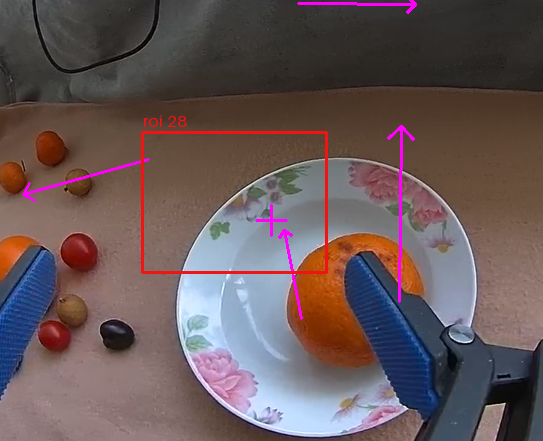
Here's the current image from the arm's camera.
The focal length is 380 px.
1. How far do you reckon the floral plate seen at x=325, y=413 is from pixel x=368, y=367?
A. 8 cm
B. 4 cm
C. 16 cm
B
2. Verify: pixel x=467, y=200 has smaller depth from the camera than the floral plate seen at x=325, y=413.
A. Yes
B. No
B
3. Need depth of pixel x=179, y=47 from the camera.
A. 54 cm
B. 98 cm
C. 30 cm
C
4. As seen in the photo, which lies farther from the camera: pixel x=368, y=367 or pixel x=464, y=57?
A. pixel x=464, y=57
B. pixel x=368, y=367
A
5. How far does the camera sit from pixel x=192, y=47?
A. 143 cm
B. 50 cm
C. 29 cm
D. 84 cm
C
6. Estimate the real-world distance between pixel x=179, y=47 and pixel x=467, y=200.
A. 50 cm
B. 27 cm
B
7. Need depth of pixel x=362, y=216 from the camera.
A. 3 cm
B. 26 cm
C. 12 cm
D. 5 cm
B
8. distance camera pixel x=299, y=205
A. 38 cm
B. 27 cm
B
